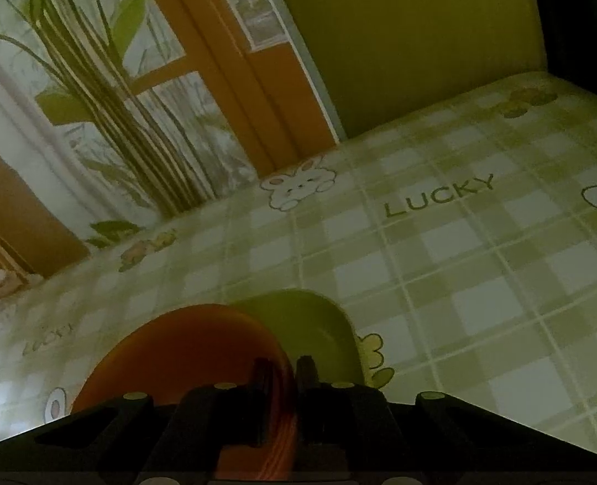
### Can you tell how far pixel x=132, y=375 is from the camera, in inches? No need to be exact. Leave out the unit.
7

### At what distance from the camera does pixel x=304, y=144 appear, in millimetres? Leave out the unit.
487

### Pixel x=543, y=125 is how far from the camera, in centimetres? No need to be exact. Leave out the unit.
32

